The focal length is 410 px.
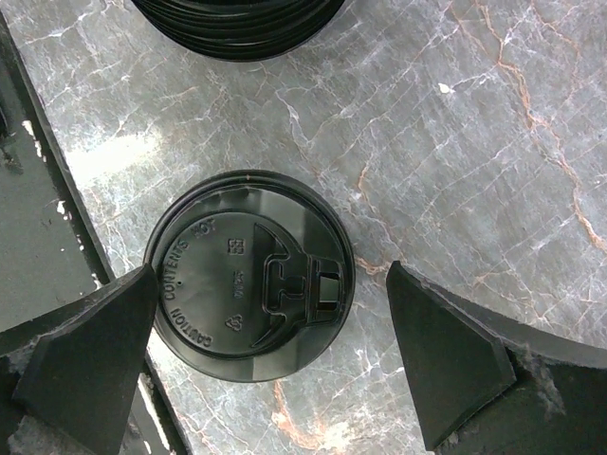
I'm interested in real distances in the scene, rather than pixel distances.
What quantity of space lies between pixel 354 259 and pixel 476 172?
65 mm

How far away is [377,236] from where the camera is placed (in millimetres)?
181

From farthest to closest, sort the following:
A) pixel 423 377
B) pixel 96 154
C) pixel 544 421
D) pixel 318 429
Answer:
pixel 318 429 > pixel 96 154 > pixel 423 377 > pixel 544 421

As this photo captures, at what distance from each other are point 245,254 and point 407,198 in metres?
0.07

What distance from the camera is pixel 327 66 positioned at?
0.562 ft

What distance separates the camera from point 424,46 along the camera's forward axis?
174 millimetres

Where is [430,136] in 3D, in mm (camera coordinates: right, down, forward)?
(54, -39, 178)

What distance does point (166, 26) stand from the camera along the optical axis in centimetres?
13.8

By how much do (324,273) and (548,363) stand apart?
0.325 feet

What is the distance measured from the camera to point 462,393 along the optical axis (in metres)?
0.09

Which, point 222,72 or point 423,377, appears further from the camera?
point 222,72

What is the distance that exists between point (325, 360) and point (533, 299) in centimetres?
9.8

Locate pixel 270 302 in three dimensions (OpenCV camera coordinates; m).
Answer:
(-0.013, 0.029, 0.156)

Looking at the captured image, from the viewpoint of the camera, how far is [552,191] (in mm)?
186

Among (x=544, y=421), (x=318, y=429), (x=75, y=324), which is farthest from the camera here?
(x=318, y=429)

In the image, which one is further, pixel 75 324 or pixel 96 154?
pixel 96 154

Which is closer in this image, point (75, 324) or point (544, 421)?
point (544, 421)

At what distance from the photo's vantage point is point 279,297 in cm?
15.6

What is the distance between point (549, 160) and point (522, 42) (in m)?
0.05

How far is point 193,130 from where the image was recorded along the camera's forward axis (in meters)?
0.17

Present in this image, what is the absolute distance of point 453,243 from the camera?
0.605 ft

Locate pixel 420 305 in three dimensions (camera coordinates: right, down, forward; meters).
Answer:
(0.033, 0.022, 0.120)

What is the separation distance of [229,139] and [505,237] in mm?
128
